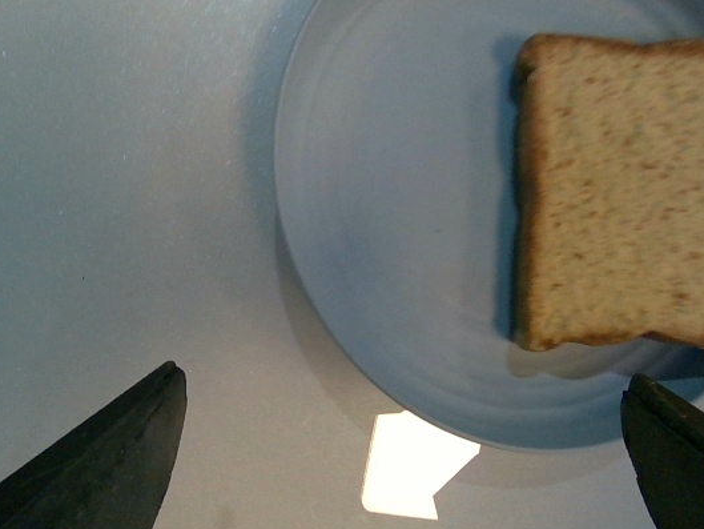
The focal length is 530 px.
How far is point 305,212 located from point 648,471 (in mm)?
131

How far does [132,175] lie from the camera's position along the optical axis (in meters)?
0.186

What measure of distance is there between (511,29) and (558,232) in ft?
0.267

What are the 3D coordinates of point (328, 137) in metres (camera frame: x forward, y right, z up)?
(0.192, -0.009, 0.045)

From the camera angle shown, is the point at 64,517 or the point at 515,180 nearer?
the point at 64,517

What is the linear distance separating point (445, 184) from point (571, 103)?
5.3 cm

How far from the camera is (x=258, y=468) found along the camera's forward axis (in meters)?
0.188

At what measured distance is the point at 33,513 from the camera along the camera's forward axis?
0.208 feet

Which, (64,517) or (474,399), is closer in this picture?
(64,517)

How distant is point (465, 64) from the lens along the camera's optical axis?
20.1 centimetres

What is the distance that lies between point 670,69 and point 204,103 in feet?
0.548

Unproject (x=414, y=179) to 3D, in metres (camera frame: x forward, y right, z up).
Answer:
(0.196, 0.023, 0.031)

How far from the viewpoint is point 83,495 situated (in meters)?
0.069

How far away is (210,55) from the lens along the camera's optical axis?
190 mm

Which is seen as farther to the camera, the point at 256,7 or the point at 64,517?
the point at 256,7

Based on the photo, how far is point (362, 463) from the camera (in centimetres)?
19.2

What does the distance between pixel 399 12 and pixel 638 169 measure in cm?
10.3

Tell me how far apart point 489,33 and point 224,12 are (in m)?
0.099

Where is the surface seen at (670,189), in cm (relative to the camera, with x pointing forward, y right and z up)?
(18.7, 11.2, 2.6)

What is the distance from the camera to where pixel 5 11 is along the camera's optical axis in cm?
18.3

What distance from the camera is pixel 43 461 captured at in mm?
72
